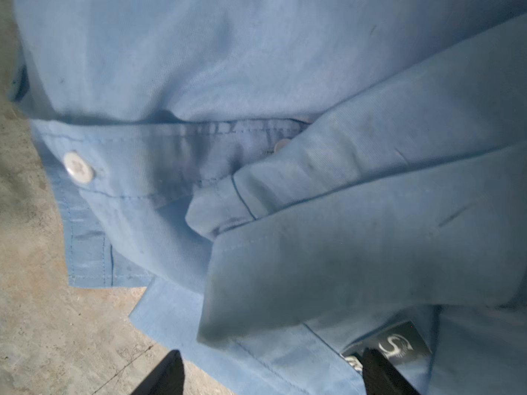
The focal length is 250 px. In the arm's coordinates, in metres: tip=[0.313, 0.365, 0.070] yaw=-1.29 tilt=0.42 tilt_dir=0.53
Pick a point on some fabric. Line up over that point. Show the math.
Fabric: at (431, 207)
Going straight down, the gripper lands at: (273, 335)
Offset right in the image ≈ 0.055 m
Offset up in the image ≈ 0.055 m
Image right, in the arm's axes = (cos(yaw), sin(yaw)) = (cos(-1.29), sin(-1.29)) = (0.277, -0.961)
Image up, in the arm's axes = (-sin(yaw), cos(yaw)) = (0.961, 0.277)
Move = offset right × image right + offset up × image up = 0.055 × (0.277, -0.961) + 0.055 × (0.961, 0.277) = (0.068, -0.038) m
Goal = tip + move = (0.313, 0.365) + (0.068, -0.038) = (0.381, 0.327) m
Length of the move = √(0.068² + (-0.038)²) = 0.078 m
Lined up already (within 0.02 m)? 0.078 ≥ 0.02, so no
